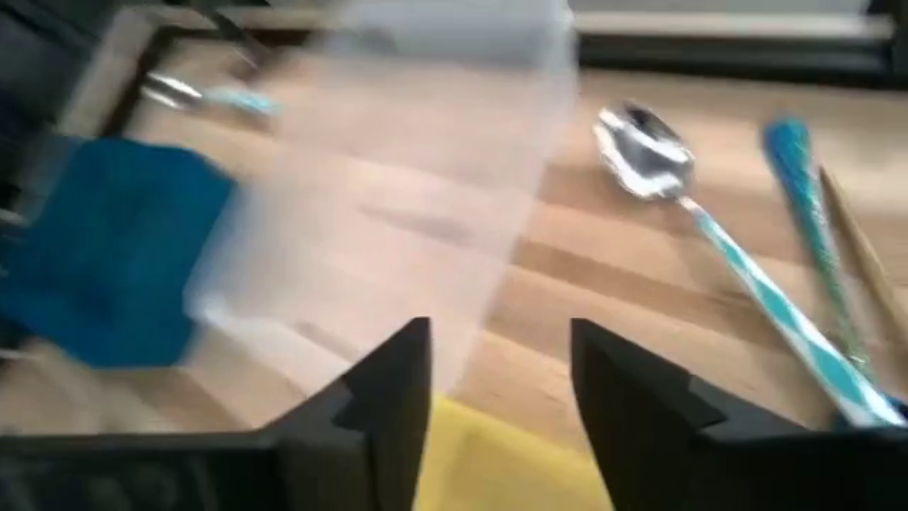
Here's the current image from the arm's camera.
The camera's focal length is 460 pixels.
<question>If the robot finishes with the spoon at <647, 156> and moves on to the teal-and-white striped handle at <861, 402>, is its sideways motion in the image to the left or right?</question>
<answer>Right</answer>
<question>Reading the image from right to left, which do you come to first, the spoon at <647, 156> or the teal-and-white striped handle at <861, 402>?</question>
<answer>The teal-and-white striped handle</answer>
